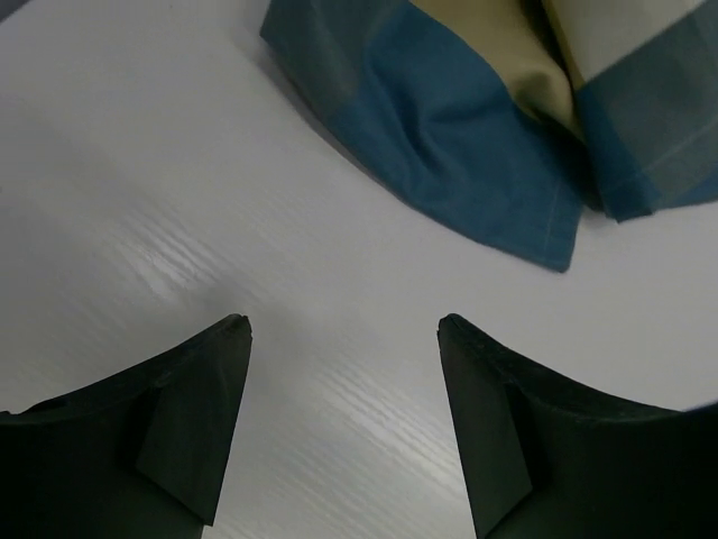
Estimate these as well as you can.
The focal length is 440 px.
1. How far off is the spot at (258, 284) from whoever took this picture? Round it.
approx. 22 cm
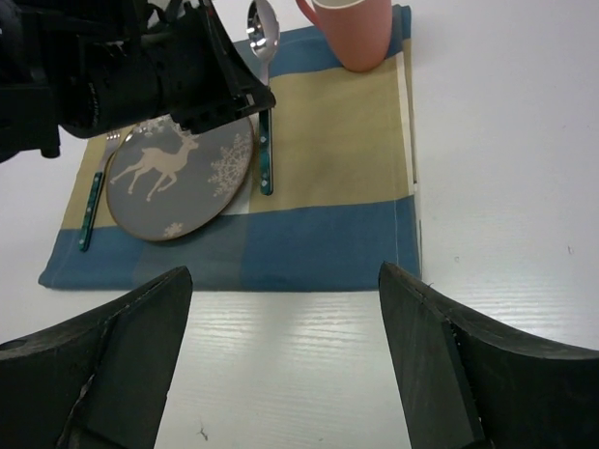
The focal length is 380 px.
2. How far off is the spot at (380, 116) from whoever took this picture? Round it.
approx. 43 cm
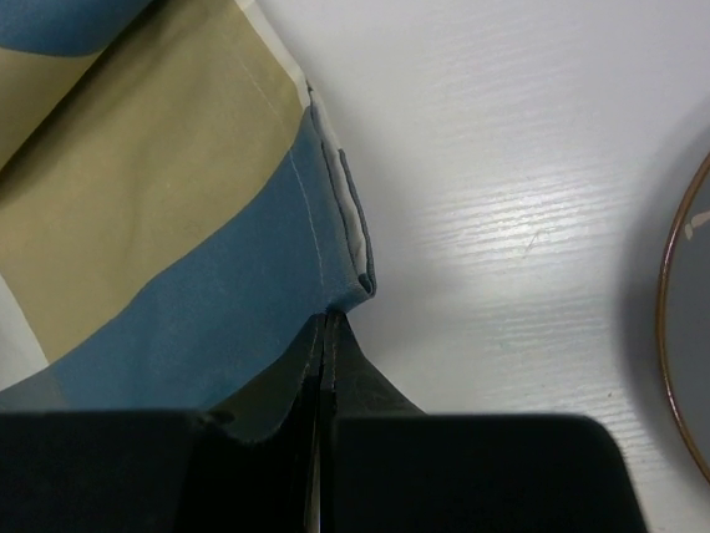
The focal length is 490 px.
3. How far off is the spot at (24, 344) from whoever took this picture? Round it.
approx. 24 cm
